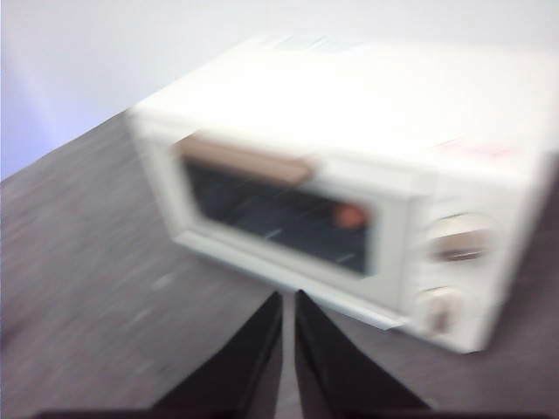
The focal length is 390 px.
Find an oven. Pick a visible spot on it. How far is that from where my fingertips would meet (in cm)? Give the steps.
Where the fingertips would meet: pixel (289, 302), depth ≈ 12.3 cm
Oven: pixel (349, 114), depth ≈ 32.3 cm
Forward = object depth − fingertip depth = 32.3 − 12.3 = 20.0 cm
Right of the fingertips ≈ 5.1 cm
Down from the fingertips ≈ -10.6 cm
Total distance = √(forward² + right² + down²) = √(20.0² + 5.1² + (-10.6)²) = 23.2 cm
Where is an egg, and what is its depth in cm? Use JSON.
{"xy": [351, 216], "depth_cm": 32.4}
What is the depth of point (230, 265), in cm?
48.6
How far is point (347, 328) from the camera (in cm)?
40.5
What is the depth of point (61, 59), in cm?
101.9
